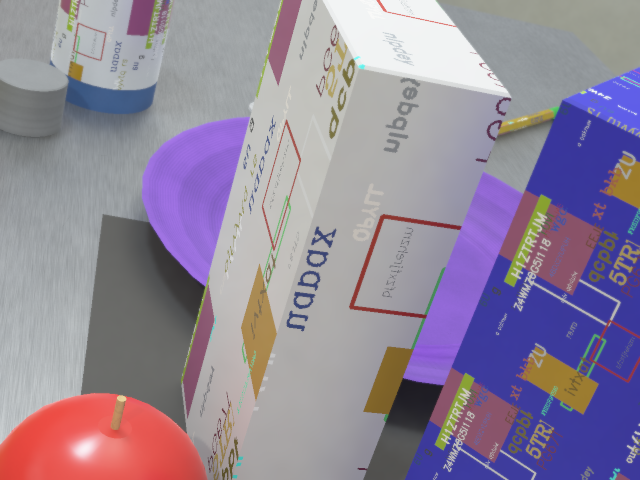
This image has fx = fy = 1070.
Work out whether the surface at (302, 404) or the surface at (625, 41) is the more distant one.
the surface at (625, 41)
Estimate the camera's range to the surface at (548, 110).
79.1 cm
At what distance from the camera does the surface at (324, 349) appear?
29.6 cm
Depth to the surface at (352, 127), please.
26.0 cm
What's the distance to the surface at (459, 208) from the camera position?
27.9 cm
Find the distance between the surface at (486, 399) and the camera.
26.9 cm
